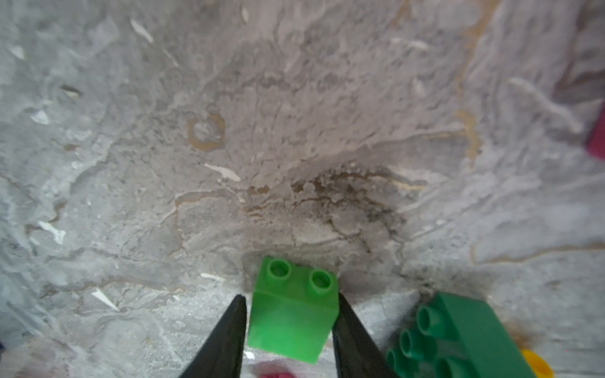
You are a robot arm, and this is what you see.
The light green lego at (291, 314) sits 7.8 cm from the camera.
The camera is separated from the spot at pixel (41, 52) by 6.4 cm.
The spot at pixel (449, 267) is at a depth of 7.6 cm.
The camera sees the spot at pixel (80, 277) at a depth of 12.1 cm.
